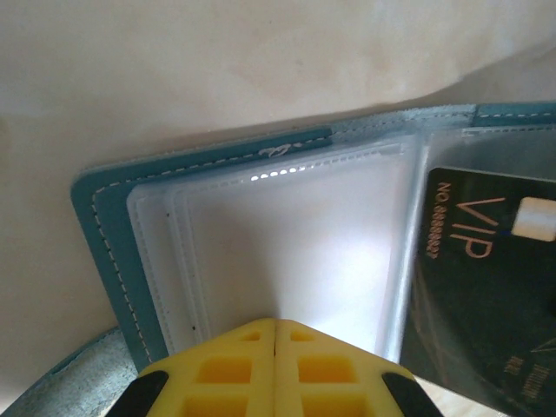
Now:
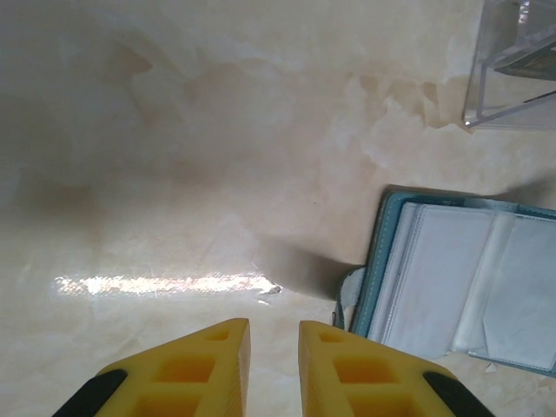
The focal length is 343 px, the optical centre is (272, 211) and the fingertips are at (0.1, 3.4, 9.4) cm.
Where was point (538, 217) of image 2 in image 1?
[517, 126]
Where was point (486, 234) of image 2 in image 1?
[407, 184]
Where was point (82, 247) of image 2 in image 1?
out of view
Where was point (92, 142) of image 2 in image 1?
out of view
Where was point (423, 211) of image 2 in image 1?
[181, 201]
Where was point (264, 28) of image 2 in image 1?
out of view
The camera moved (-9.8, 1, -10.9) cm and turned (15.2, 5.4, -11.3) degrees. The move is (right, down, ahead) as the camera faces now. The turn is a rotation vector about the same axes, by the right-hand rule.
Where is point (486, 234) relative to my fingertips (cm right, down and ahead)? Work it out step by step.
Same point in image 1: (407, 184)
Lens distortion: small
Corrected for the turn = (407, 184) rotated by (-15.2, -5.4, 11.3) degrees = (367, 299)
Shift in x = 367 - 486 = -119 px
Pixels from centre = 367 - 272 = 95 px
Depth = (focal length * move right - pixels from centre * move ahead) / shift = (343 * (-9.8) - 95 * (-10.9)) / (-119) = (-3361.4 - (-1035.5)) / (-119) = -2325.9 / (-119) = 19.5 cm
Right of the camera ≈ 12.4 cm
Down from the camera ≈ 1.4 cm
From the fingertips = (right, down, depth) - fingertips = (12.4, 1.4, 19.5) - (0.1, 3.4, 9.4) = (12.3, -2.0, 10.1) cm
Is that point where the fingertips would close? no
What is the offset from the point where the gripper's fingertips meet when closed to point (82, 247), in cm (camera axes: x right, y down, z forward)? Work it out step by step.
Same point in image 1: out of view, so can't triangulate
Estimated depth ≈ 12.1 cm
Right of the camera = (x - centre x) * depth / focal length = (82 - 272) * 12.1 / 343 = -6.7 cm
Down from the camera = (y - centre y) * depth / focal length = (247 - 211) * 12.1 / 343 = 1.3 cm
From the fingertips = (right, down, depth) - fingertips = (-6.7, 1.3, 12.1) - (0.1, 3.4, 9.4) = (-6.8, -2.1, 2.7) cm
Is that point where the fingertips would close? no
